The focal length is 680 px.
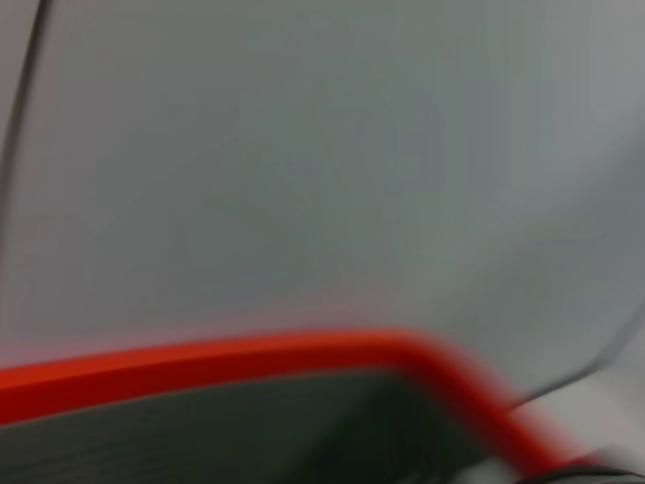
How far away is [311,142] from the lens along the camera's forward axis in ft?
0.88

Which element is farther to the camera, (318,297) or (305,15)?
(318,297)

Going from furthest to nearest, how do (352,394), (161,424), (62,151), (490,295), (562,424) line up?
(562,424) > (490,295) > (352,394) > (161,424) > (62,151)

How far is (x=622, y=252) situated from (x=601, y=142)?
6.63 inches

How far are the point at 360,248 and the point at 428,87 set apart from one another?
8.7cm

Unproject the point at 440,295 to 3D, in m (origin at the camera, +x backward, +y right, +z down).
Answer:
(-0.421, 0.073, 0.033)

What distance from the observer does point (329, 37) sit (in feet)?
0.79

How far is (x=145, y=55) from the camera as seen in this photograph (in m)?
0.20

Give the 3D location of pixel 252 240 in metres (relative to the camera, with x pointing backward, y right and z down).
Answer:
(-0.284, -0.029, 0.000)

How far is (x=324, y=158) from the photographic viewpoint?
0.911 feet

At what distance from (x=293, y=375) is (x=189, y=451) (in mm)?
64

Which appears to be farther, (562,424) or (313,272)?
(562,424)

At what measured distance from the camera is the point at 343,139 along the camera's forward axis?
0.28 meters

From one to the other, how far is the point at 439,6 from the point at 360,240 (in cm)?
11.6

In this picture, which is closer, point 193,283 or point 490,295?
point 193,283

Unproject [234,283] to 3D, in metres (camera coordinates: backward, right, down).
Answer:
(-0.295, -0.039, 0.018)

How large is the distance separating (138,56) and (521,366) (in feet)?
1.52

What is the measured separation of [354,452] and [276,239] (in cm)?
18.7

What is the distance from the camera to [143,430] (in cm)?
30.8

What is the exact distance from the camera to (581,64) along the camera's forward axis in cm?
34.7

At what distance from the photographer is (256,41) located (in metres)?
0.22

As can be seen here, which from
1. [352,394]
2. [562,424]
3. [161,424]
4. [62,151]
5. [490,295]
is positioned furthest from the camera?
[562,424]

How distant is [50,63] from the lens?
0.618ft
